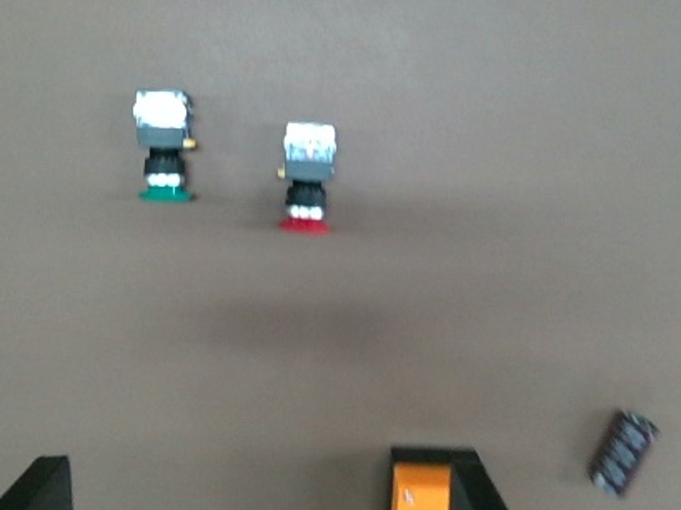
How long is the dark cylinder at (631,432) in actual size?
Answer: Around 6.6 cm
